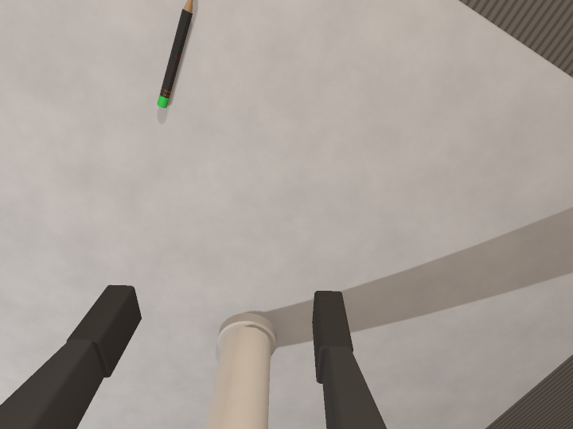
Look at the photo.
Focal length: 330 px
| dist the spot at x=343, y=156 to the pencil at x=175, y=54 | 22 cm. |
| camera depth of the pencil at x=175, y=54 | 35 cm. |
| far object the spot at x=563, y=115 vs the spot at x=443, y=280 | The spot at x=443, y=280. |
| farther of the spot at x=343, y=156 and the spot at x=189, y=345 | The spot at x=189, y=345. |
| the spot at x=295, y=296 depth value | 49 cm. |
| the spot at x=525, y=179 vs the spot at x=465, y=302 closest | The spot at x=525, y=179. |
